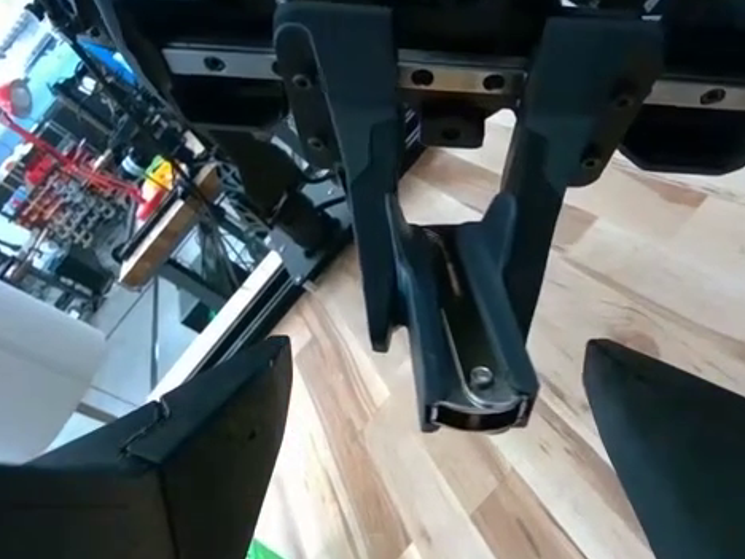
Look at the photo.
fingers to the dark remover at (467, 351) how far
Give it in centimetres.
1.3cm

